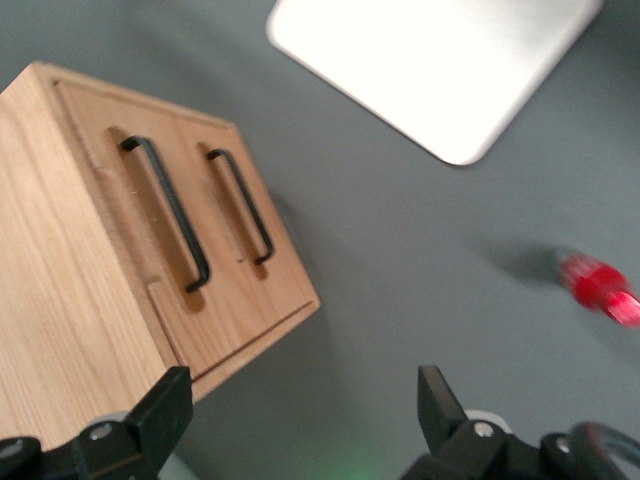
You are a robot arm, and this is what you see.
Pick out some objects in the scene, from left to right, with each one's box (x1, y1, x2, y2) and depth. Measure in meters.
wooden cabinet: [0, 64, 319, 447], 0.354 m
white tray: [267, 0, 602, 165], 0.532 m
red bottle: [556, 250, 640, 328], 0.413 m

